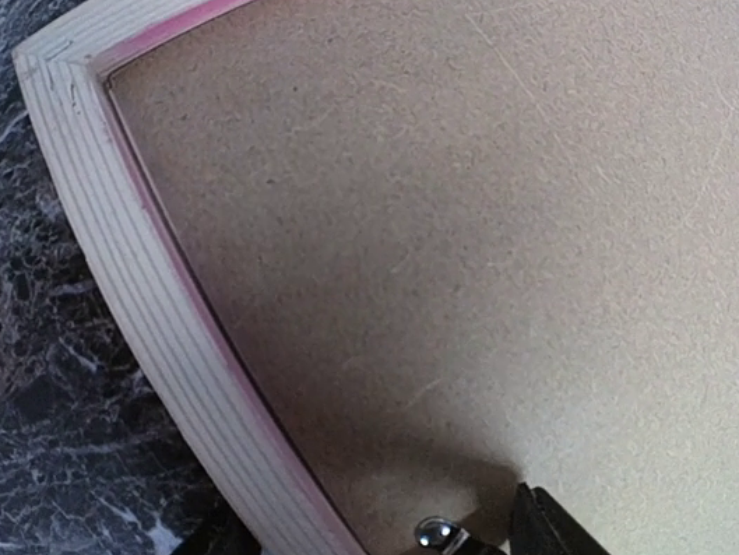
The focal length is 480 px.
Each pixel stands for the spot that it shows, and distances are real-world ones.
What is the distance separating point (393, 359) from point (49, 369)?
0.077m

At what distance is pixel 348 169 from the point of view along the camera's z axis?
90 mm

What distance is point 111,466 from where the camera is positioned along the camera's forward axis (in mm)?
93

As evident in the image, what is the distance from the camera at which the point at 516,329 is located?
96 millimetres

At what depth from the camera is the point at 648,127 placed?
0.099m

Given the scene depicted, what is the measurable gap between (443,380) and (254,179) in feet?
0.176

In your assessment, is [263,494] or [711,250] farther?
[711,250]

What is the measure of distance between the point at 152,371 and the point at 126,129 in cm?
4.7

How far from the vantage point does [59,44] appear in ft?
0.231

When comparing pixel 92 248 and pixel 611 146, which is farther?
pixel 611 146

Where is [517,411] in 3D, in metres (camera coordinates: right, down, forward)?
(0.031, 0.029, 0.096)

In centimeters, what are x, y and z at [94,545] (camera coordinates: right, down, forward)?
(-6.8, 6.7, 9.2)

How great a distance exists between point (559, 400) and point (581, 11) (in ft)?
0.301

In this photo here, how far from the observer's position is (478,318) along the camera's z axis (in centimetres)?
9.4

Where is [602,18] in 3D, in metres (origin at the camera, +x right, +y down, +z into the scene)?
(0.058, -0.063, 0.097)

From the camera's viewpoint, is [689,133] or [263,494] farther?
[689,133]

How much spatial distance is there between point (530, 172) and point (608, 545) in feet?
0.319

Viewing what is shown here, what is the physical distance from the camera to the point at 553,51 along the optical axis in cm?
9.5

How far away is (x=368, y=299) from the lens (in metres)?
0.091

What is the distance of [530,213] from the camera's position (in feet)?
0.312

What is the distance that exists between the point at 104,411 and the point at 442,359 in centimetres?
7.4
